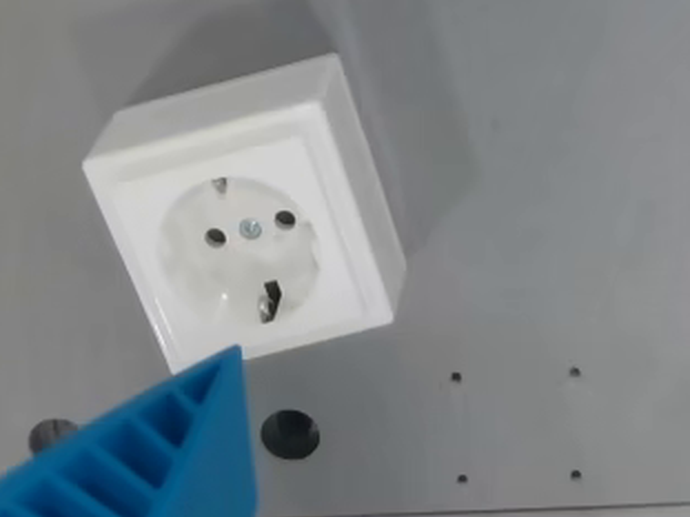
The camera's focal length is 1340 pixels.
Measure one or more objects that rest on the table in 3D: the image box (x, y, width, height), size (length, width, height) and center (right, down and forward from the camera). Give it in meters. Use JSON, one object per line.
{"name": "white power socket", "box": [84, 55, 322, 316], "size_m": [0.063, 0.061, 0.051], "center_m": [-0.022, -0.014, 0.361]}

